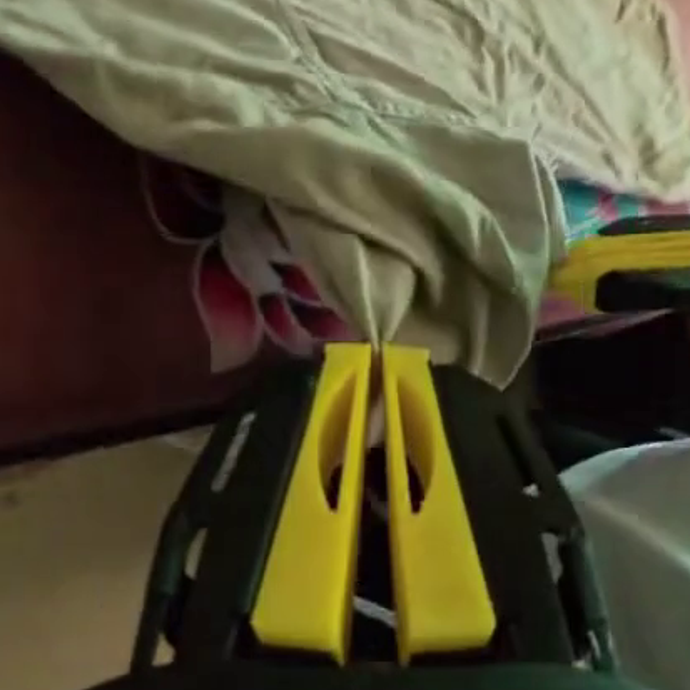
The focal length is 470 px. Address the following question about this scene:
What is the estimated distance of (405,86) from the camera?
0.879 ft

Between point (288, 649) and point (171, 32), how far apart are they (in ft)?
0.86

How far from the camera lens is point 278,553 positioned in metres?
0.07

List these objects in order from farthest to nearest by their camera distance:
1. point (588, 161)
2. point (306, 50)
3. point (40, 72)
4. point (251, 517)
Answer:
point (588, 161)
point (306, 50)
point (40, 72)
point (251, 517)

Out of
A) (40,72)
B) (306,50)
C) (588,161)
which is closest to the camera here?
(40,72)

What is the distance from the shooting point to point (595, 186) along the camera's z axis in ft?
1.14

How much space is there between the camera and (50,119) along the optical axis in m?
0.20

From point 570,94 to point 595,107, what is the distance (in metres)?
0.04

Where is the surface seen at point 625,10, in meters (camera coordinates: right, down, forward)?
(0.335, -0.414, 0.425)

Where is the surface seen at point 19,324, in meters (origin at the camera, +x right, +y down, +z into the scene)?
(-0.152, -0.010, 0.190)

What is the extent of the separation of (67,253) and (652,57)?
2.163ft

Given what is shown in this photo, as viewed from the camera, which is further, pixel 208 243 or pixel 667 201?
pixel 667 201

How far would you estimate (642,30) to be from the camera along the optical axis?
44.0 centimetres

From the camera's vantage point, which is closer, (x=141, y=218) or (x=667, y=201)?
(x=141, y=218)

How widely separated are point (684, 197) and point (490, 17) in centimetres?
28.9

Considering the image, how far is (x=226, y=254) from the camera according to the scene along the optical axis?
9.00 inches

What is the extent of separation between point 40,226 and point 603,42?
1.784 ft

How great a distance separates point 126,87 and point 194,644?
217 mm

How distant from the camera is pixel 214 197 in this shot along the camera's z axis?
228 millimetres

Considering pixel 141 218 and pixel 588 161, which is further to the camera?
pixel 588 161

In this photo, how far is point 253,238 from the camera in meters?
0.23

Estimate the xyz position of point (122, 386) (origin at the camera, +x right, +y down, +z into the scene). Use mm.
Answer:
(-107, 19, 212)

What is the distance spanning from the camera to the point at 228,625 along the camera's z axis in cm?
6.1
